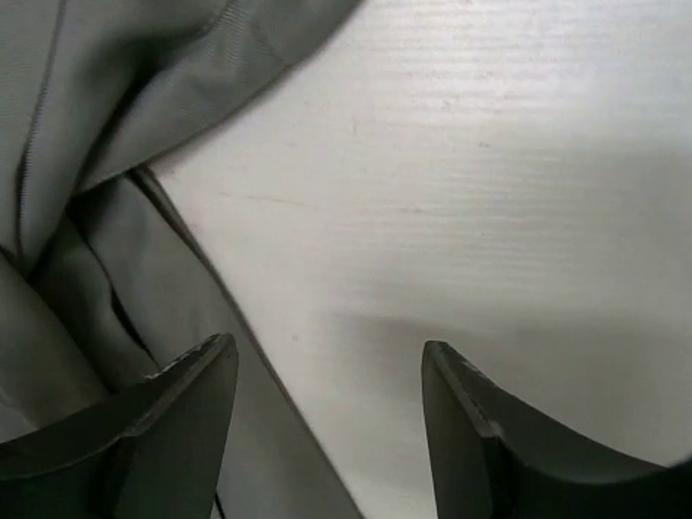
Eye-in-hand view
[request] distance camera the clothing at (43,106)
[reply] 196 millimetres
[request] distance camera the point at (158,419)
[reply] 92 millimetres
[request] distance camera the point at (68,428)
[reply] 85 millimetres
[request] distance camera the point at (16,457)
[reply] 71 millimetres
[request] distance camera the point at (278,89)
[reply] 189 millimetres
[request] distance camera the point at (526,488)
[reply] 64 millimetres
